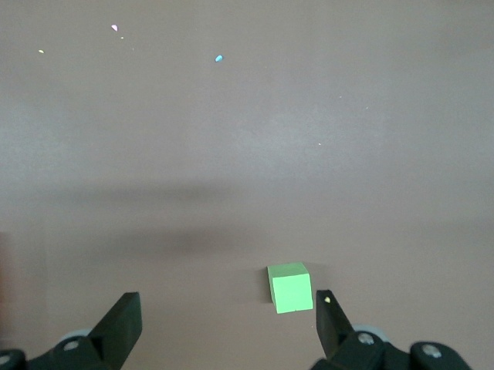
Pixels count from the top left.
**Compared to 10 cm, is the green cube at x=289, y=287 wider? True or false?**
false

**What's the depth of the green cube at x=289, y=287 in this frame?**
approx. 47.2 cm

